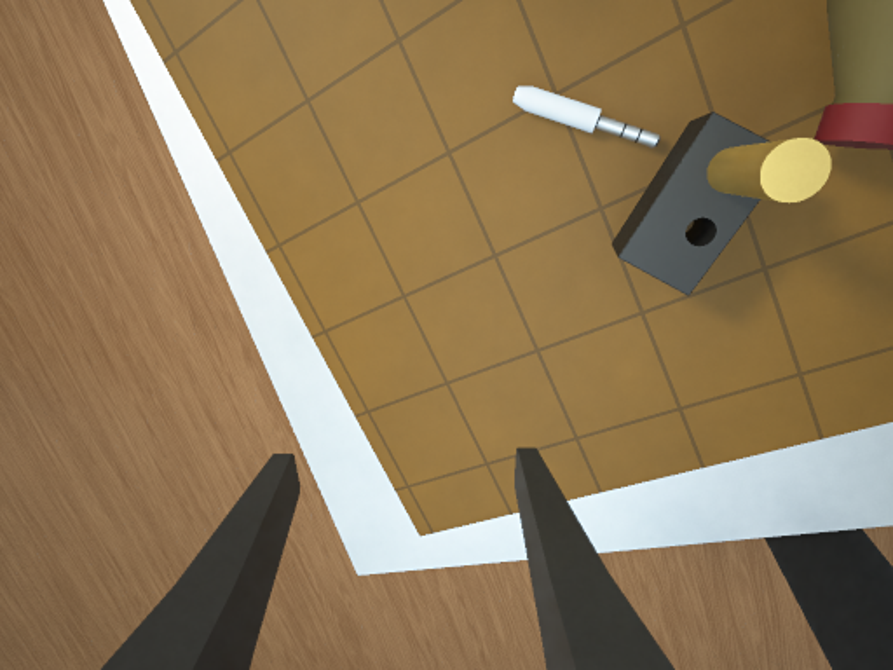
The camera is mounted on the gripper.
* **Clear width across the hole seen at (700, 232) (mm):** 12 mm
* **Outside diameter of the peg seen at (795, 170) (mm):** 17 mm
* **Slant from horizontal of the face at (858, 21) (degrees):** 63 degrees
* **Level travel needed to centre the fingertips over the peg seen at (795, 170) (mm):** 126 mm
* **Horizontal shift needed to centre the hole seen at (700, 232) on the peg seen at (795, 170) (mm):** 25 mm
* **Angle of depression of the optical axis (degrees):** 67 degrees
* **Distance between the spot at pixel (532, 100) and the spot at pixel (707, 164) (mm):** 84 mm
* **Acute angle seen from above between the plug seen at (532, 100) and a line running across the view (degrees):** 18 degrees
